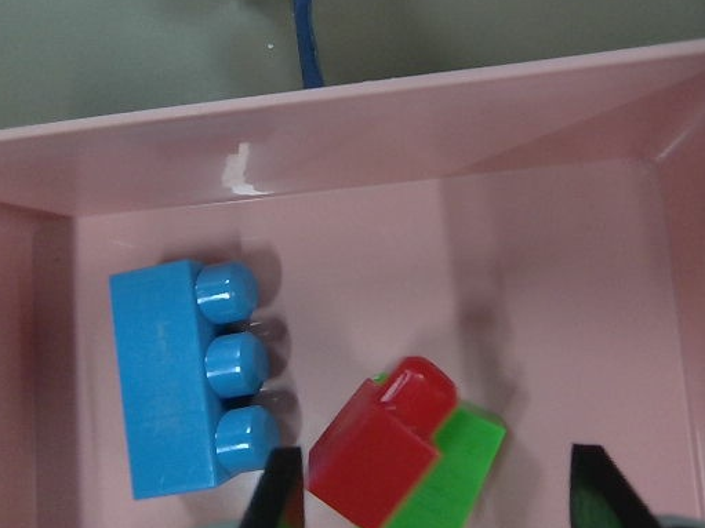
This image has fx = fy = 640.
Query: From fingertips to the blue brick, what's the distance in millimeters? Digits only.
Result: 146
